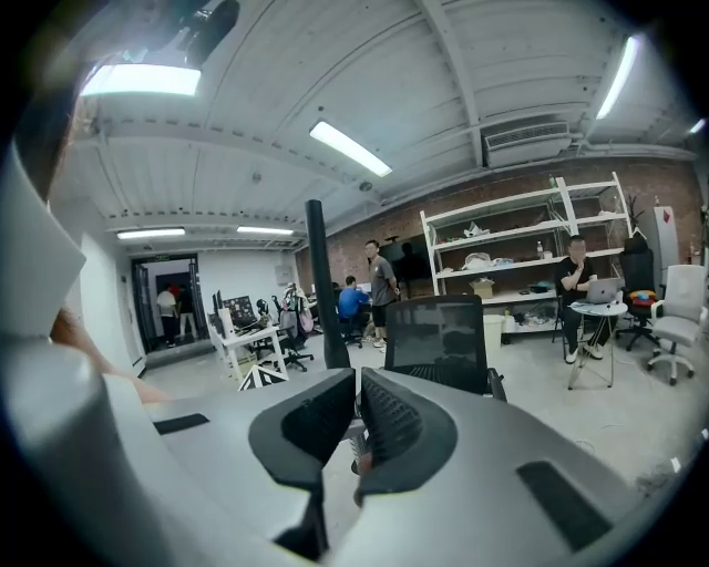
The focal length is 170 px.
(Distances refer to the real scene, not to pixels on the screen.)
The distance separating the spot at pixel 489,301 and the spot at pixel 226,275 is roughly 6.10 m.
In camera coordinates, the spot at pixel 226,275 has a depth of 4.18 m.
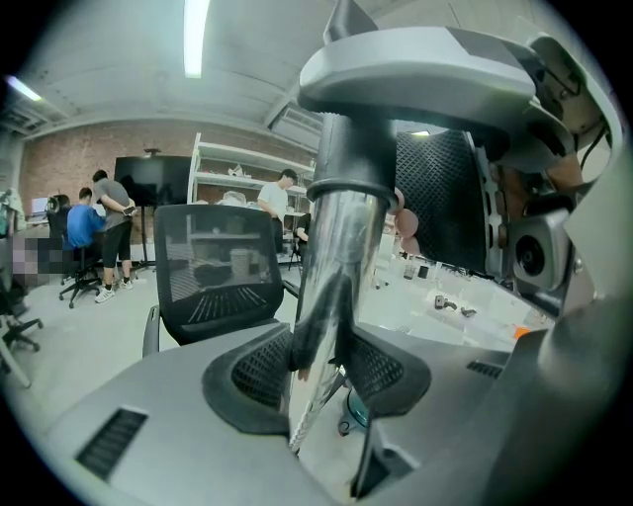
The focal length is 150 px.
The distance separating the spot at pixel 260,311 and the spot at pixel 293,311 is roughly 0.98 m.
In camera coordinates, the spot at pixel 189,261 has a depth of 0.45 m.
